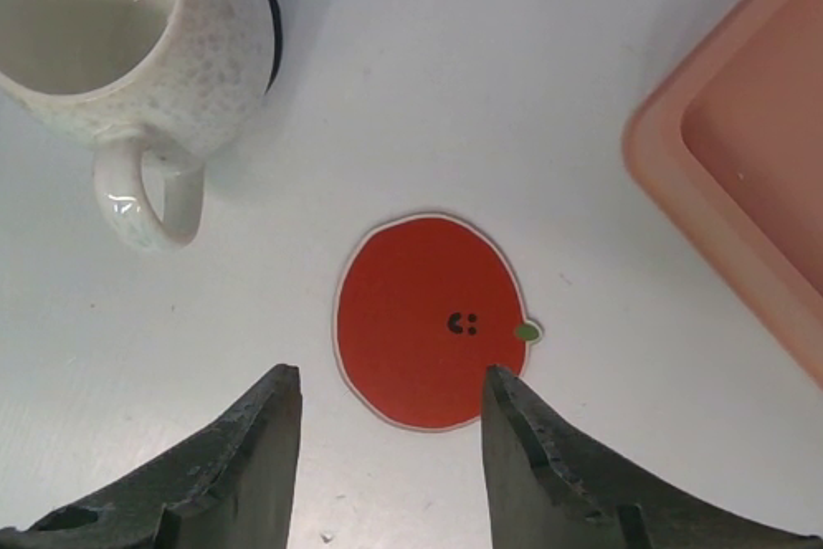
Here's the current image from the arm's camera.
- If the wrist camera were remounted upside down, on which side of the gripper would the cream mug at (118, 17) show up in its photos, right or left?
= right
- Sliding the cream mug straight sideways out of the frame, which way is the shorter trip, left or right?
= left
